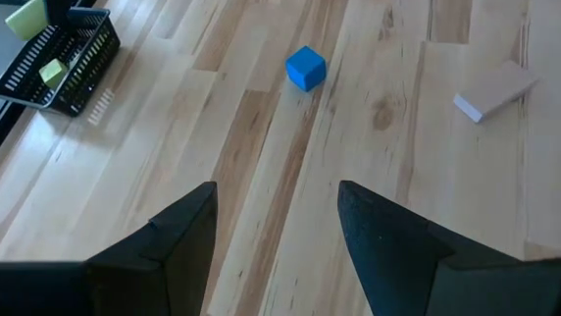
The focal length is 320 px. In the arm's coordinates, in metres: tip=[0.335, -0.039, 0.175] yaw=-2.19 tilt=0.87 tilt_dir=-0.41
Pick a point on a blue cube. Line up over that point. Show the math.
Blue cube: at (306, 69)
Going straight down, the gripper lands at: (320, 267)
Gap right in the image ≈ 0.008 m (measured in the arm's xy plane; from this camera angle, the point appears left of the landing spot)
Gap up in the image ≈ 0.187 m
Image right, in the arm's axes = (cos(yaw), sin(yaw)) = (cos(-2.19), sin(-2.19)) = (-0.580, -0.814)
Image up, in the arm's axes = (-sin(yaw), cos(yaw)) = (0.814, -0.580)
Move = gap right × image right + gap up × image up = 0.008 × (-0.580, -0.814) + 0.187 × (0.814, -0.580) = (0.148, -0.115) m
Target = tip + move = (0.335, -0.039) + (0.148, -0.115) = (0.483, -0.154) m
Length of the move = √(0.148² + (-0.115)²) = 0.187 m
Lined up already (within 0.02 m)? 0.187 ≥ 0.02, so no
